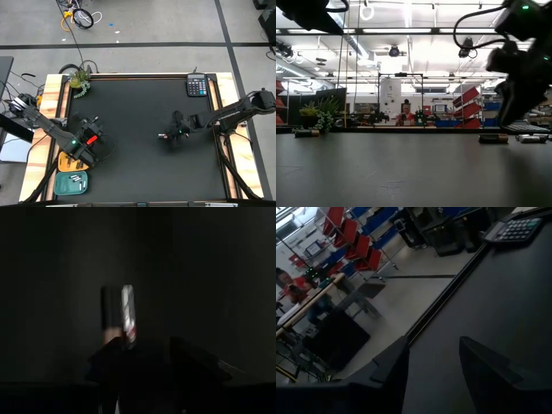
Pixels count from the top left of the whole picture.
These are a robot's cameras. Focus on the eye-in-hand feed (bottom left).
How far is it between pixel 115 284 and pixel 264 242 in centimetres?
13.4

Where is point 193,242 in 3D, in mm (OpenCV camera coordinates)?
(47, -58, 160)

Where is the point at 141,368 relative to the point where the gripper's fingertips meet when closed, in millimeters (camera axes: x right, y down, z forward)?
(-3, 22, 23)

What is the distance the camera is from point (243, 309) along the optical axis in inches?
5.93

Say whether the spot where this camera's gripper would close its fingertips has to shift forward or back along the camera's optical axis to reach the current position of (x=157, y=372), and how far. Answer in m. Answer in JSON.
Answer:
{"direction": "forward", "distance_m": 0.023}

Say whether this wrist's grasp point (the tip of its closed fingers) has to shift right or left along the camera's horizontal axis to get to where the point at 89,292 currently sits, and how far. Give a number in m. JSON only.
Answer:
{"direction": "left", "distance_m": 0.042}

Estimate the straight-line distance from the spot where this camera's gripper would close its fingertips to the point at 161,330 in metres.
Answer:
0.034

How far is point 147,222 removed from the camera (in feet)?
0.527

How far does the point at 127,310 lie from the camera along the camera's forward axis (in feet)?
0.425

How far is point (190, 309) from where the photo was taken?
147 millimetres

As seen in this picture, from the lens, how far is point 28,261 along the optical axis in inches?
5.66

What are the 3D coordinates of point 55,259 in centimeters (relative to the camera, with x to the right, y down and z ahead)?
(-6.7, -4.1, 14.6)

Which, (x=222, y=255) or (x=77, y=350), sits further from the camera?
(x=222, y=255)

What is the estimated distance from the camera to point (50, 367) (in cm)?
12.8

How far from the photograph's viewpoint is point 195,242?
0.526ft

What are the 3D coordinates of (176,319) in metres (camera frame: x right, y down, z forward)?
(0.029, 0.007, 0.144)

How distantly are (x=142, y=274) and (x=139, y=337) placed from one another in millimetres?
50

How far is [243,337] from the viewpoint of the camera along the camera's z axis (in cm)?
14.5

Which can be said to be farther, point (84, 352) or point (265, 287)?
point (265, 287)

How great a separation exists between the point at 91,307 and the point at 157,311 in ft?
0.165

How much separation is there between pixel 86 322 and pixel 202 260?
10.6 cm

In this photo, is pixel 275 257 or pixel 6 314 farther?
pixel 275 257

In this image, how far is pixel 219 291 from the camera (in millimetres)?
152

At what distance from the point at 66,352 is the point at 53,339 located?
0.047 ft
